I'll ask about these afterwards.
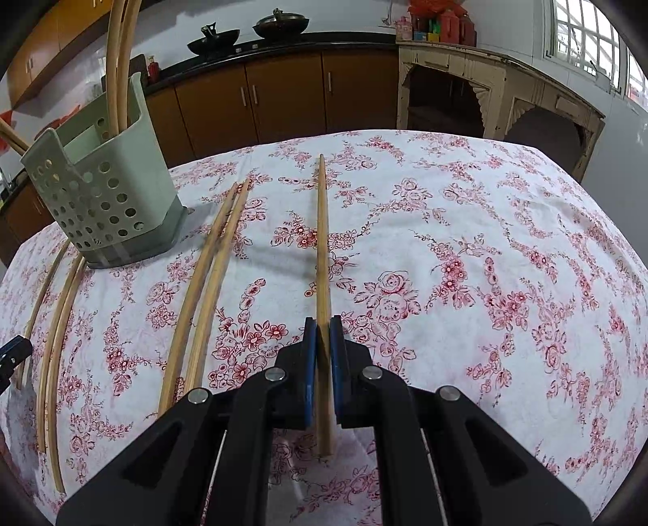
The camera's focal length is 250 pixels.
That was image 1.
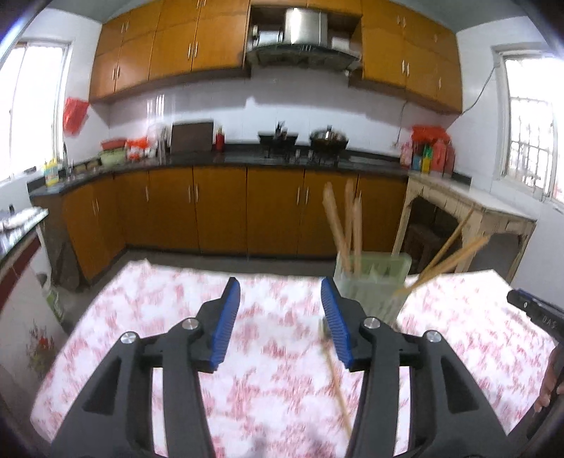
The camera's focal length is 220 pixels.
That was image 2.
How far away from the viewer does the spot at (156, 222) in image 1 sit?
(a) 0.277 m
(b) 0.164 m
(b)
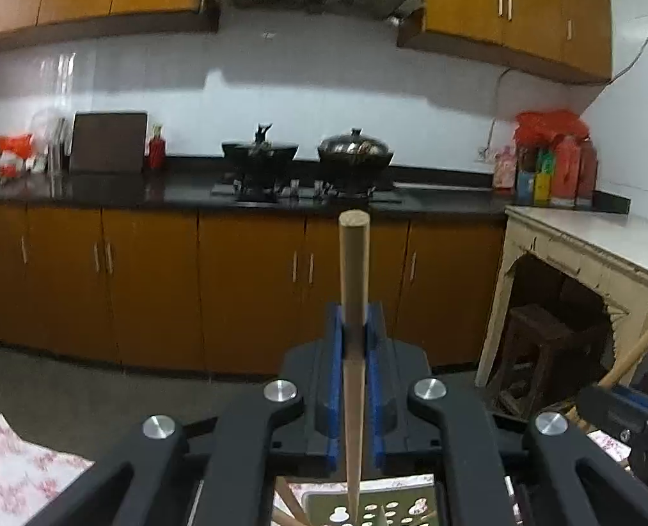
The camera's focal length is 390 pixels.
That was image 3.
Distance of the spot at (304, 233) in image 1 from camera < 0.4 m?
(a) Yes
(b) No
(a)
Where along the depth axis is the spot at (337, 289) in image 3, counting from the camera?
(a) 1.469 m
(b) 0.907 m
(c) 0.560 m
(a)
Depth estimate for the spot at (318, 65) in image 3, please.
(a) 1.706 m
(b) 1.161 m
(a)
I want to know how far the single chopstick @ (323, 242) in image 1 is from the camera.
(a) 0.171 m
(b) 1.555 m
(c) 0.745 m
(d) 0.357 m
(a)
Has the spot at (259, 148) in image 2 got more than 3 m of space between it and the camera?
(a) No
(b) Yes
(a)
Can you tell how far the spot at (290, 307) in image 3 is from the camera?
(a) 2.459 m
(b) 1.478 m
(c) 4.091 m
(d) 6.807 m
(b)
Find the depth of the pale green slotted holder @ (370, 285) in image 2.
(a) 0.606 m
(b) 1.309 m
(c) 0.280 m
(c)
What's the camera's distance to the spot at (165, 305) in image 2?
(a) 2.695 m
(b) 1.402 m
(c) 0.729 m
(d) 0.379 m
(d)
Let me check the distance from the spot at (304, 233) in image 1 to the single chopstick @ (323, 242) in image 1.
0.019 m
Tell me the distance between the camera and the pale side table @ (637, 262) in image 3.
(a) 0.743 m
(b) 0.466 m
(a)
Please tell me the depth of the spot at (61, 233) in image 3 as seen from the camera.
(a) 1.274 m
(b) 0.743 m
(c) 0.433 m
(a)
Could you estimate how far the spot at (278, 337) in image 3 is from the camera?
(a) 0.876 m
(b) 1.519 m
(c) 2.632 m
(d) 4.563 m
(b)
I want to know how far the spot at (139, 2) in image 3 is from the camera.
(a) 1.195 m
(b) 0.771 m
(a)
